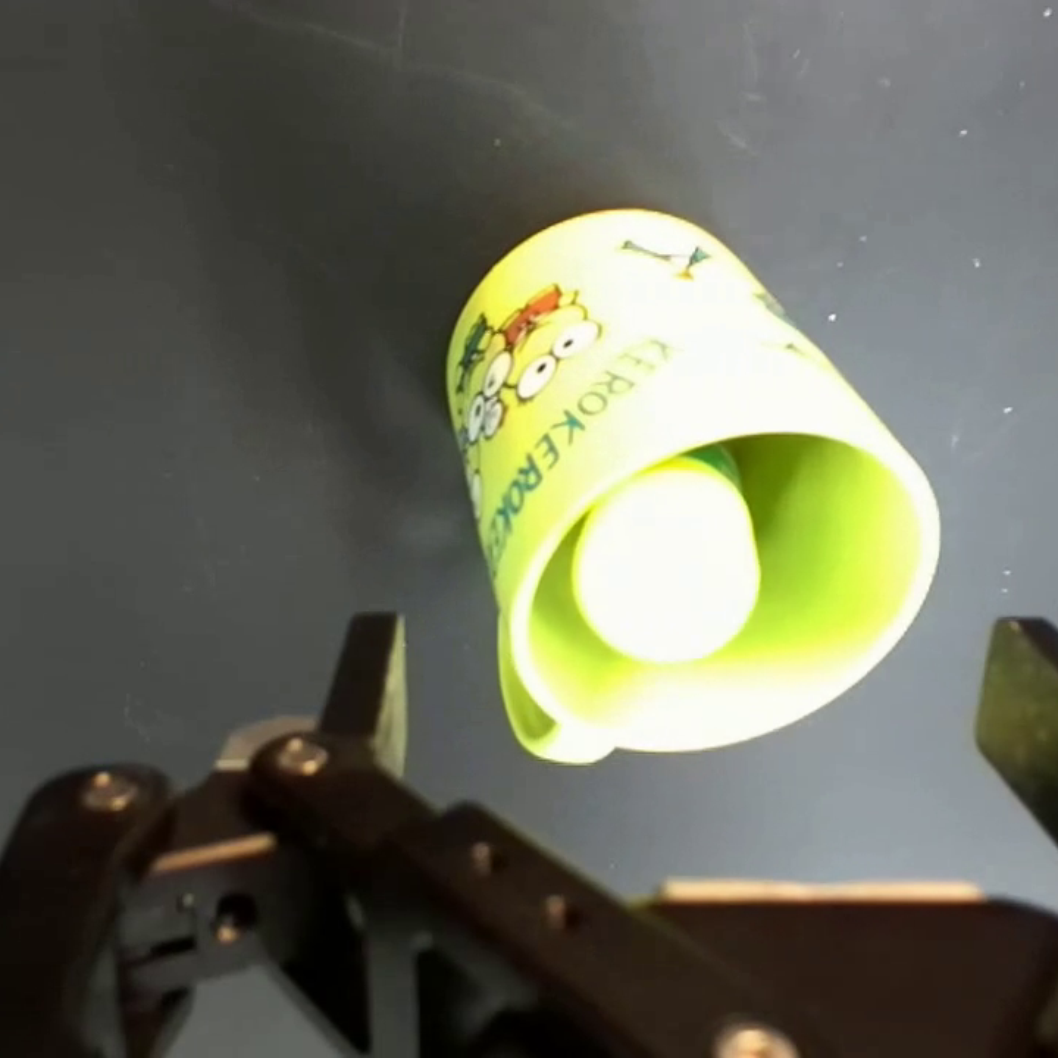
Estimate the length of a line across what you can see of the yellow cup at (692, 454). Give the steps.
Real span ≈ 12.2 cm
Opposite edges: (647, 211), (745, 740)
Span in pixels = sqrt((745 - 647)^2 + (740 - 211)^2) = 538 px
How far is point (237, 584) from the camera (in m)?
0.310
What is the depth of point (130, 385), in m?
0.265
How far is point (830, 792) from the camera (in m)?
0.426
